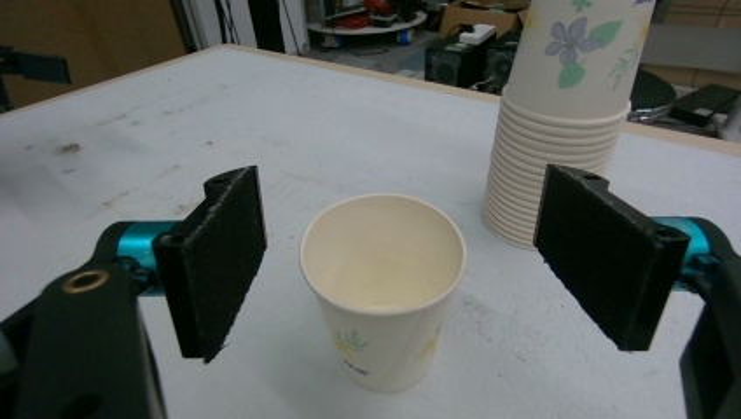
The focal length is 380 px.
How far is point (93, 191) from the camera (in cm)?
35.0
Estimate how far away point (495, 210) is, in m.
0.273
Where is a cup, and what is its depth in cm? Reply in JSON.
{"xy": [385, 288], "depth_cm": 21.4}
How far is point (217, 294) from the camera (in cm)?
7.9
